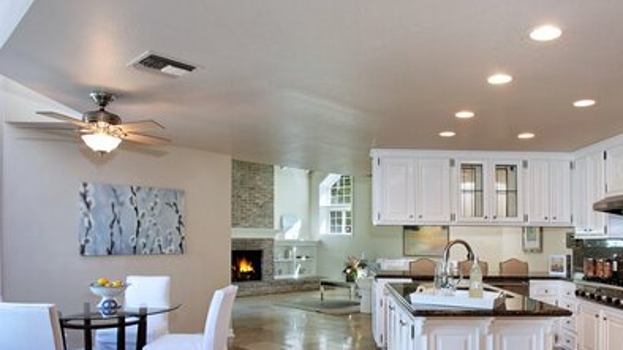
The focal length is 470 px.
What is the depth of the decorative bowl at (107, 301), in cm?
376.6
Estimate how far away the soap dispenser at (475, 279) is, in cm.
331.6
